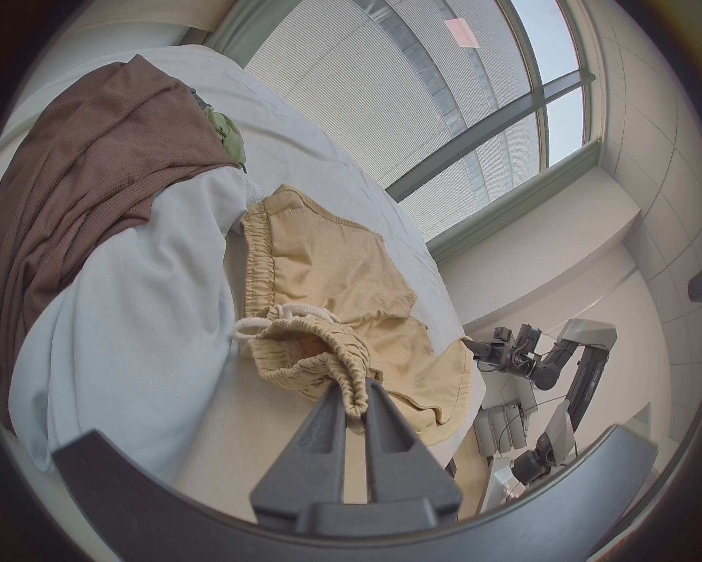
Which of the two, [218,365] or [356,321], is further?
[356,321]

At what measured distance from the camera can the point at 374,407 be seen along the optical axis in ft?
0.219

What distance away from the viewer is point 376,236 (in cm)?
52.8

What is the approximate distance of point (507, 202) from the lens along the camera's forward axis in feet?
4.715

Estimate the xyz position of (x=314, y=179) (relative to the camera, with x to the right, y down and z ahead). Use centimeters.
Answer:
(-8.8, -25.4, 43.4)

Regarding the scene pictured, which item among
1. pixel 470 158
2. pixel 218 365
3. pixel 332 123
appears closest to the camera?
pixel 218 365

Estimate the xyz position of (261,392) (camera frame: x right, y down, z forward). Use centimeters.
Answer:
(-7.8, 9.8, 14.4)

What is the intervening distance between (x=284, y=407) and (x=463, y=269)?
2.261 metres

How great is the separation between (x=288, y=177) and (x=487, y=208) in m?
1.972

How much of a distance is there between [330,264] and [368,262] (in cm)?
12.4

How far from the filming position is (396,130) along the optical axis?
106.7cm

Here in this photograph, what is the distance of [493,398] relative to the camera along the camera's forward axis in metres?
1.748

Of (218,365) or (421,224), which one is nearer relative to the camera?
(218,365)

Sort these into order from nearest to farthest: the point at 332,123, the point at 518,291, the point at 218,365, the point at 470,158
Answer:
the point at 218,365, the point at 332,123, the point at 470,158, the point at 518,291

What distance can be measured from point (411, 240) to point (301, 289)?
3.045 ft

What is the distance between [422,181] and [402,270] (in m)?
1.124

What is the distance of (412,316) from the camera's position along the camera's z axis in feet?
1.514

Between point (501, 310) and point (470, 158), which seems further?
point (501, 310)

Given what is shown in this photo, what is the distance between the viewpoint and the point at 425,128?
3.500ft

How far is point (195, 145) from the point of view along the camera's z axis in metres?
0.141

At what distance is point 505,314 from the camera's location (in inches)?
72.77

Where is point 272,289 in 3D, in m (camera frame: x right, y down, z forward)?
(-0.076, 0.008, 0.179)

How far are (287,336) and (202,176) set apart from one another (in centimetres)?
16.9
